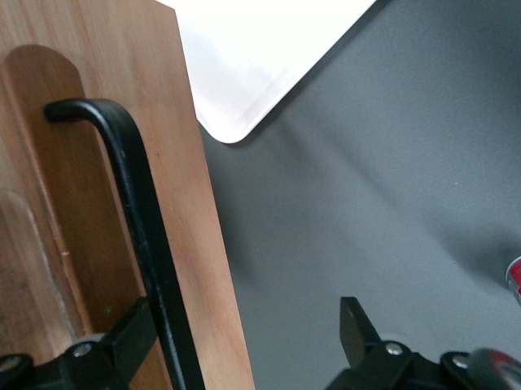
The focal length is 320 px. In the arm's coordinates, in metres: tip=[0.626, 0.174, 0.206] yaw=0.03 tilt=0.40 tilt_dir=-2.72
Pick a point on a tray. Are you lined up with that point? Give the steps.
Tray: pixel (244, 56)
Spot straight below the gripper: (329, 190)
Gap right in the picture ≈ -0.097 m
Gap up in the picture ≈ 0.147 m
Picture right, in the arm's axes = (cos(yaw), sin(yaw)) = (cos(0.03), sin(0.03)) = (1.000, 0.030)
Picture up, in the arm's axes = (-sin(yaw), cos(yaw)) = (-0.030, 1.000)
Move = gap right × picture right + gap up × picture up = -0.097 × (1.000, 0.030) + 0.147 × (-0.030, 1.000) = (-0.101, 0.144) m
New position = tip + move = (0.626, 0.174) + (-0.101, 0.144) = (0.525, 0.318) m
Distance to move = √((-0.101)² + 0.144²) = 0.176 m
Lined up (within 0.02 m)? 0.176 ≥ 0.02, so no
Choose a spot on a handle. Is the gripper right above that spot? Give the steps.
Handle: pixel (139, 211)
Spot straight below the gripper: (329, 190)
Gap right in the picture ≈ -0.021 m
Gap up in the picture ≈ 0.058 m (measured in the arm's xy plane; from this camera angle, the point appears below the landing spot)
Picture right, in the arm's axes = (cos(yaw), sin(yaw)) = (cos(0.03), sin(0.03)) = (1.000, 0.030)
Picture up, in the arm's axes = (-sin(yaw), cos(yaw)) = (-0.030, 1.000)
Move = gap right × picture right + gap up × picture up = -0.021 × (1.000, 0.030) + 0.058 × (-0.030, 1.000) = (-0.023, 0.057) m
New position = tip + move = (0.626, 0.174) + (-0.023, 0.057) = (0.603, 0.231) m
Distance to move = √((-0.023)² + 0.057²) = 0.061 m
Lined up (within 0.02 m)? 0.061 ≥ 0.02, so no
